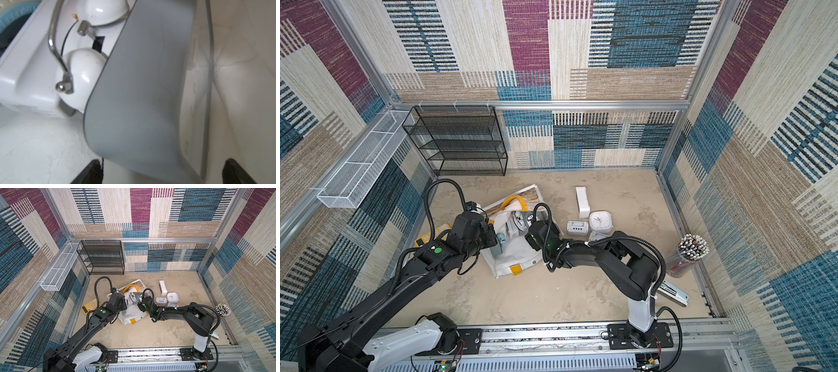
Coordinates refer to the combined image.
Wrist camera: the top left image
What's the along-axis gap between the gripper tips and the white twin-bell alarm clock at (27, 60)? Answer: About 2.7 centimeters, forward only.
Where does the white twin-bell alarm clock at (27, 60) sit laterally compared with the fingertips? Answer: 7.8 centimeters left.
